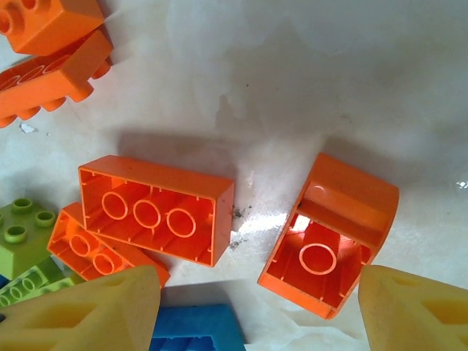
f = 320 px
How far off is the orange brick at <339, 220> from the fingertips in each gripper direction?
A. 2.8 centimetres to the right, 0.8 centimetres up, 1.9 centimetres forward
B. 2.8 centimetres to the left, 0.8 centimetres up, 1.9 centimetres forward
A
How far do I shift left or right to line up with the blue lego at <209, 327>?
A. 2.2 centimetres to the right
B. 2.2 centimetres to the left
B
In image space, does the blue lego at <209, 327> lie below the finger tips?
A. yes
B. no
A
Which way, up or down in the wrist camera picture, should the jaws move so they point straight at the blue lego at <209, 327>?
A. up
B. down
B
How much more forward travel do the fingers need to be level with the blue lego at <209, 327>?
2.8 centimetres
